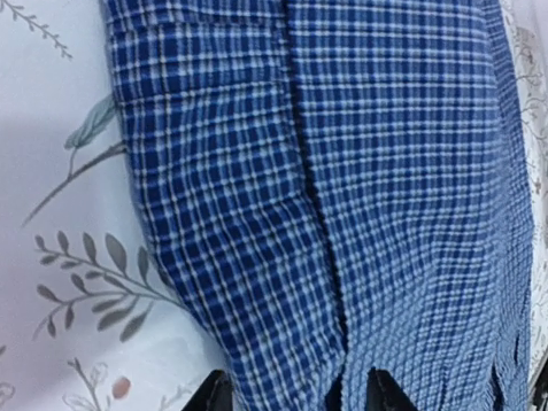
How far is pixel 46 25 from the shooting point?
0.087 m

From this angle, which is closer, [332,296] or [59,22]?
[59,22]

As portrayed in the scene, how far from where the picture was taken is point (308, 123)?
125mm

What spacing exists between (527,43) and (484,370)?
29.0 cm

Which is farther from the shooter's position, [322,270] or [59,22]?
[322,270]

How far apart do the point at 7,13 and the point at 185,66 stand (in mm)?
54

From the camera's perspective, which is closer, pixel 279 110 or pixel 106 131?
pixel 106 131

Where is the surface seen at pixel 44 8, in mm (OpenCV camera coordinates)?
(-64, -53, 86)

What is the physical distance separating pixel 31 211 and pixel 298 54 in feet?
0.304

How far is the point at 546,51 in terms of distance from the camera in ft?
0.880

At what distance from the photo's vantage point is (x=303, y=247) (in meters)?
0.122

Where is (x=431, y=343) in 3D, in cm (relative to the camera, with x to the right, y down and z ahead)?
(7.7, 6.9, 17.5)

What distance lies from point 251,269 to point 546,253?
39.0 cm

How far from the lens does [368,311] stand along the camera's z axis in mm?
135

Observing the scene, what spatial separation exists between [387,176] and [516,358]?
0.270 metres

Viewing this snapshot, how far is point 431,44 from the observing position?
13.1cm

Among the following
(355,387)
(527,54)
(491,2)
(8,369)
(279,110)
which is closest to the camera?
(8,369)

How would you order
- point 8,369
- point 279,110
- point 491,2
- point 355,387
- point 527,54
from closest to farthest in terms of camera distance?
point 8,369
point 279,110
point 355,387
point 491,2
point 527,54

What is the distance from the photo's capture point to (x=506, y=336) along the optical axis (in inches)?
10.22

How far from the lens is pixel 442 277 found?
16.6cm

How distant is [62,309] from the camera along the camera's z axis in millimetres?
96

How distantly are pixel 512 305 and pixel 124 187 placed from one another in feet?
0.942

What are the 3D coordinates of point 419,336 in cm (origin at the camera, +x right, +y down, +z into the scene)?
(6.9, 6.4, 17.2)
